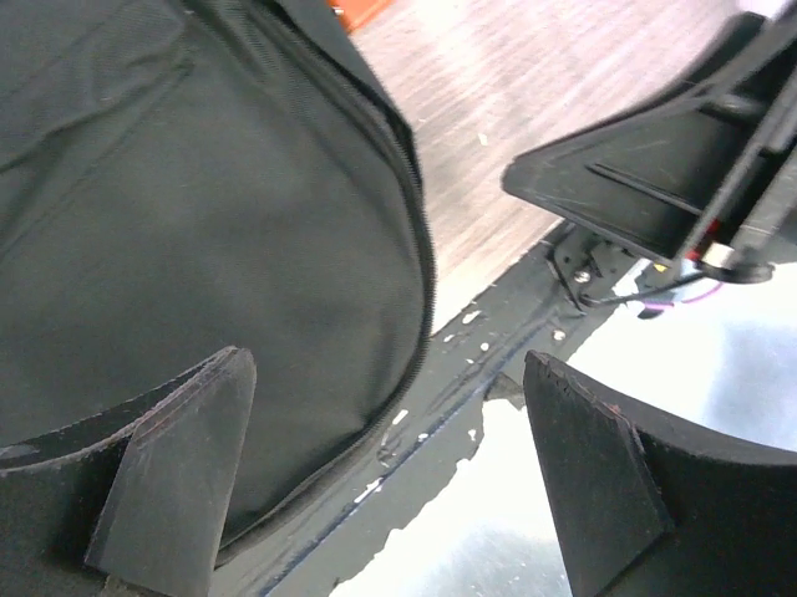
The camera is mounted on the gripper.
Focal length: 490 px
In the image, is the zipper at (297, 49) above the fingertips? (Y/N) Y.
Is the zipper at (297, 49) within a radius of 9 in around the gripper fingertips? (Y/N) Y.
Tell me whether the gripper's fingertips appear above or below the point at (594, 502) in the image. Above.
